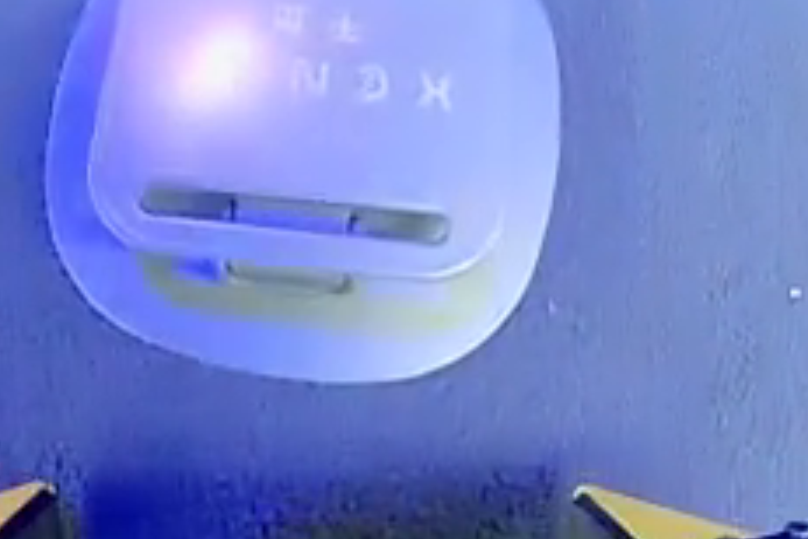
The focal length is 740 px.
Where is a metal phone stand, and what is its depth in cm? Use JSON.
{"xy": [306, 82], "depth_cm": 10.0}
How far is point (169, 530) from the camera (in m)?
0.11
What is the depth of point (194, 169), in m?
0.10
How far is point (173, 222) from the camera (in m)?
0.10
